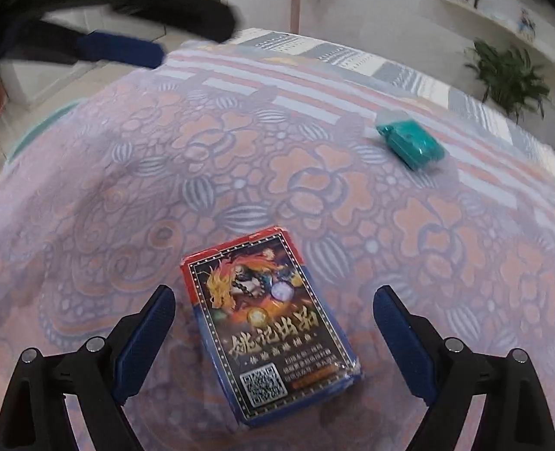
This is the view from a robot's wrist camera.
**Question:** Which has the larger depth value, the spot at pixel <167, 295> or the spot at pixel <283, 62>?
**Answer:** The spot at pixel <283, 62> is deeper.

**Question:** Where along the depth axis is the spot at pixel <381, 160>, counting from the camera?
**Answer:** It's about 212 millimeters away.

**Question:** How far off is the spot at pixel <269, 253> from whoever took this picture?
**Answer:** The camera is 138 millimeters from the spot at pixel <269, 253>.

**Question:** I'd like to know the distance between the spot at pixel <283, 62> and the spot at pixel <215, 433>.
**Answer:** Roughly 409 millimeters.

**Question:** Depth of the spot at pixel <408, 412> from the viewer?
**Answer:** Depth: 103 millimeters.

